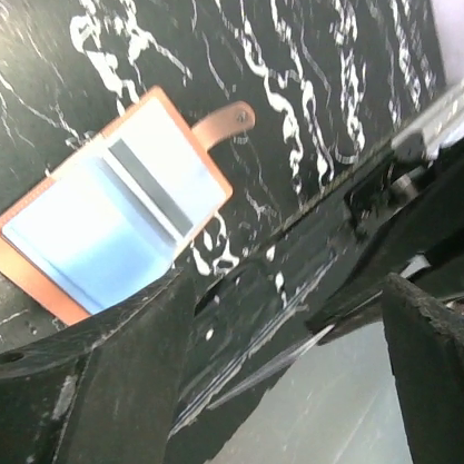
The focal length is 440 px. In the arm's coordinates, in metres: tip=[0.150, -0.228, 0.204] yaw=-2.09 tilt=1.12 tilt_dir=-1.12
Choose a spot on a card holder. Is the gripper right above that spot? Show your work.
Card holder: pixel (105, 225)
Going straight down, the gripper lands at: (67, 242)
Offset right in the picture ≈ 0.025 m
Offset up in the picture ≈ 0.009 m
Picture right, in the arm's axes = (cos(yaw), sin(yaw)) = (cos(-2.09), sin(-2.09)) = (-0.496, -0.868)
Picture up, in the arm's axes = (-sin(yaw), cos(yaw)) = (0.868, -0.496)
Move = offset right × picture right + offset up × picture up = 0.025 × (-0.496, -0.868) + 0.009 × (0.868, -0.496) = (-0.005, -0.026) m
New position = tip + move = (0.150, -0.228) + (-0.005, -0.026) = (0.145, -0.254) m
Length of the move = √((-0.005)² + (-0.026)²) = 0.026 m
Lined up (within 0.02 m)? 0.026 ≥ 0.02, so no
